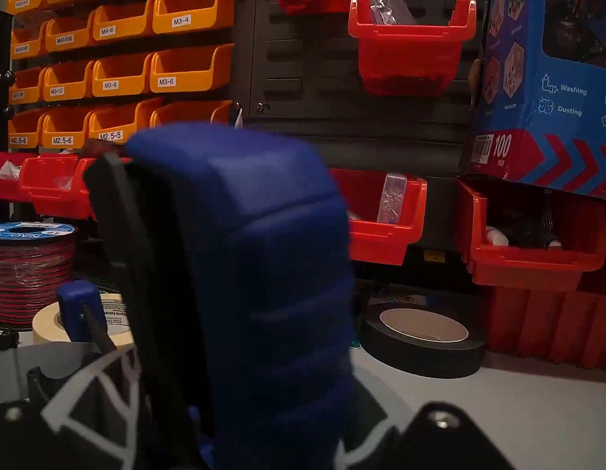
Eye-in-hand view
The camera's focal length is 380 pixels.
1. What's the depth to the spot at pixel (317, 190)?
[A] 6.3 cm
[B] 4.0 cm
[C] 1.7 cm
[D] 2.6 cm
A
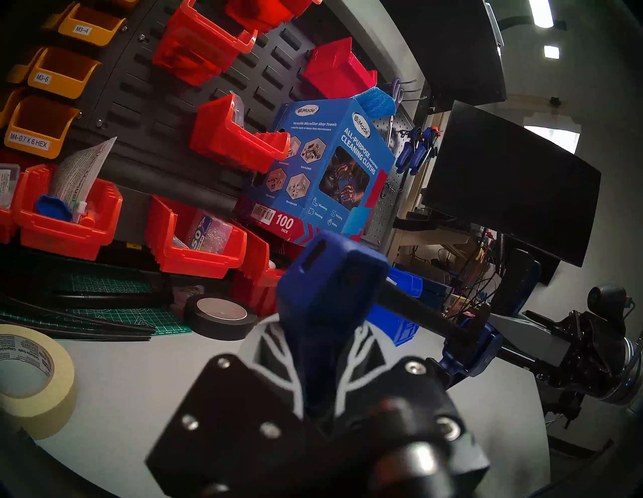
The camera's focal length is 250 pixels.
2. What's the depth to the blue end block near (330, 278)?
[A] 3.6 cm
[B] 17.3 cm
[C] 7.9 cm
C
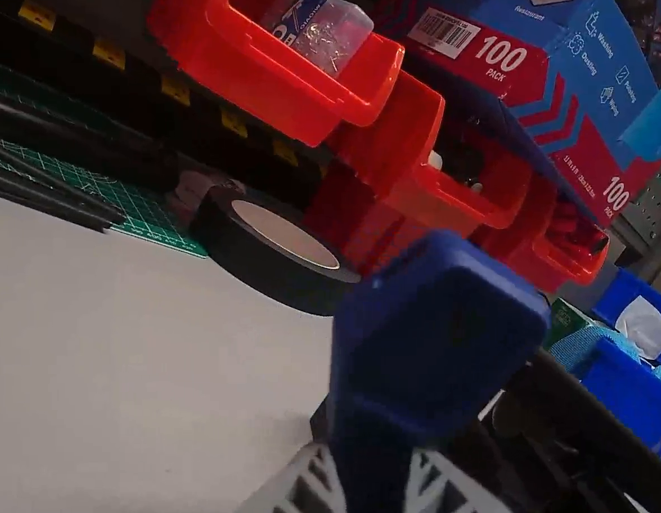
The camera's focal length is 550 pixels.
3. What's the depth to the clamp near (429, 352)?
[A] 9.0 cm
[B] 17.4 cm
A
